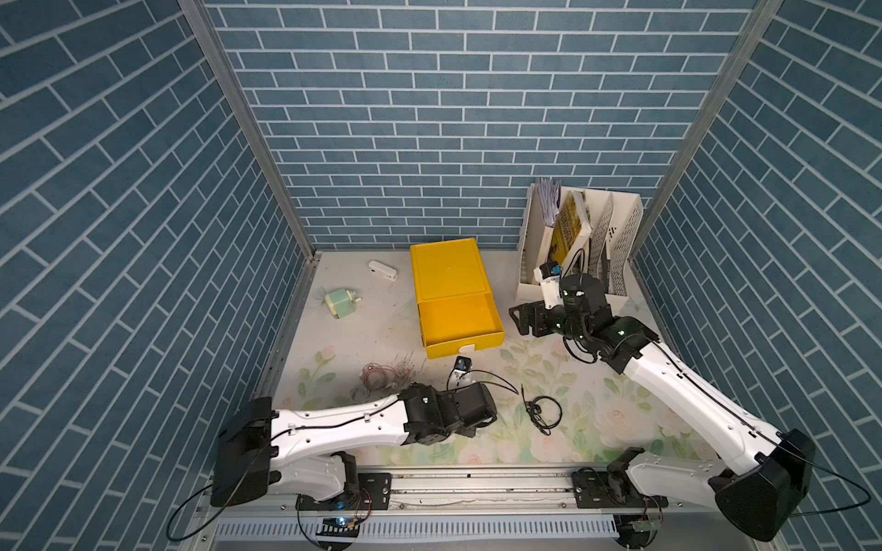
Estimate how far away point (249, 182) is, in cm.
93.1
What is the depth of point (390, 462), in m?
0.795
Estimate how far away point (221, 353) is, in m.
0.803
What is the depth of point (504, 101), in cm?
87.7
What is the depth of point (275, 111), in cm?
88.9
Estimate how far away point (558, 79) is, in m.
0.829
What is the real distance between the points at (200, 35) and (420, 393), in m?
0.892
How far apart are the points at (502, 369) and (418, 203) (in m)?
0.589
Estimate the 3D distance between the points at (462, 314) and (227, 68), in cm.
81.0
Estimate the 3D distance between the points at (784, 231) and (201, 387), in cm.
127.3
